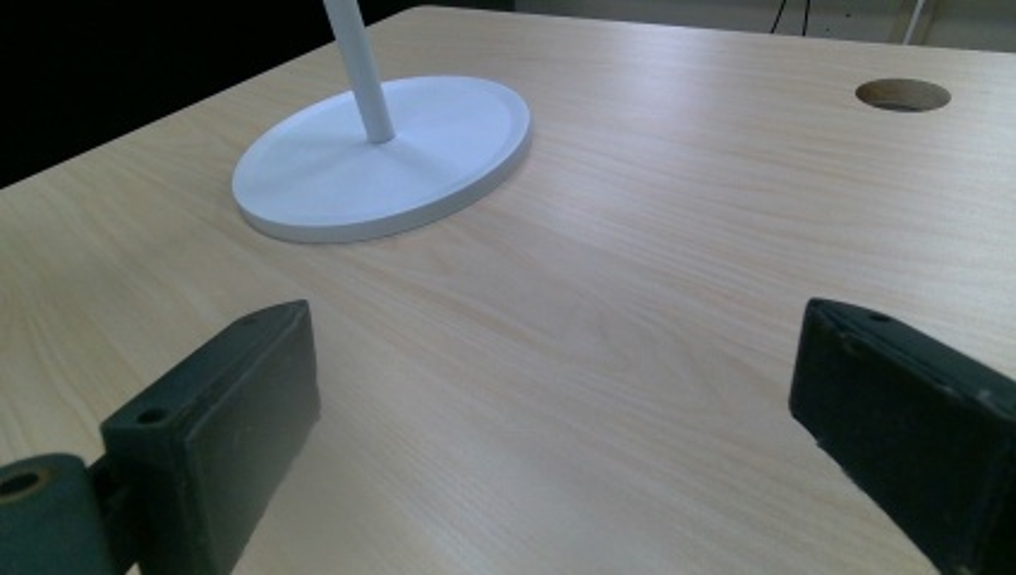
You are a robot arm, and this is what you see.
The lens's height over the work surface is 165 millimeters.
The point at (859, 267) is 0 millimeters above the work surface.
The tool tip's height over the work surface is 84 millimeters.
